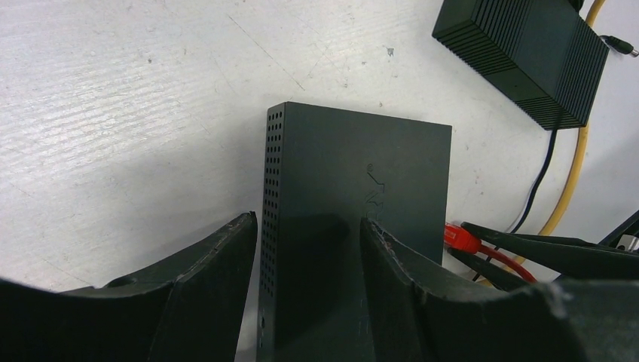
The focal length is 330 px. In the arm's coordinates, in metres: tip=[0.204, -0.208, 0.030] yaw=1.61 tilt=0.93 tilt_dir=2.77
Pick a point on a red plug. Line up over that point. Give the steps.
Red plug: pixel (460, 240)
Where the gripper would land: (306, 222)
Error right in the image ≈ 0.106 m
Error up in the image ≈ -0.020 m
Image right, in the arm's axes = (cos(yaw), sin(yaw)) = (cos(1.61), sin(1.61)) = (-0.039, 0.999)
Image up, in the arm's axes = (-sin(yaw), cos(yaw)) = (-0.999, -0.039)
Move = error right × image right + error up × image up = 0.106 × (-0.039, 0.999) + (-0.020) × (-0.999, -0.039) = (0.016, 0.107) m
Target = tip + move = (0.204, -0.208) + (0.016, 0.107) = (0.220, -0.101) m
Length of the move = √(0.016² + 0.107²) = 0.108 m
Already lined up (within 0.02 m)? 0.108 ≥ 0.02, so no
